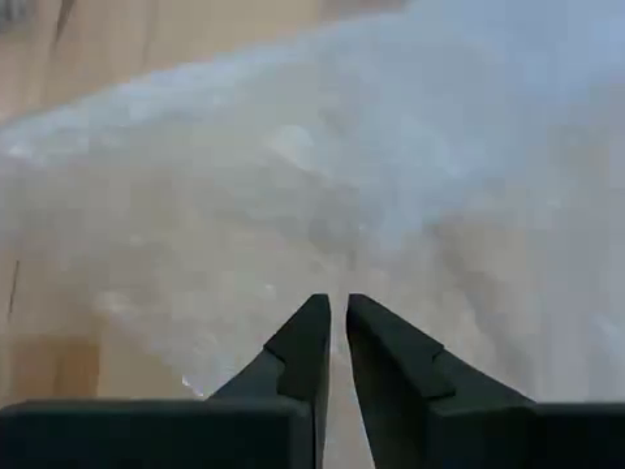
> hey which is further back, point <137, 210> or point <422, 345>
point <137, 210>
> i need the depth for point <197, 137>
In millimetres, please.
205 millimeters
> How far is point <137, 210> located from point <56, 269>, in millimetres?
42 millimeters
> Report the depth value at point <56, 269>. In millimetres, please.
179 millimeters
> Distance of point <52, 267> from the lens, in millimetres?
179 millimeters
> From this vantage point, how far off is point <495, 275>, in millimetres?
200 millimeters
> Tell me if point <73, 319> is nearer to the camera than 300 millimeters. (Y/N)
Y
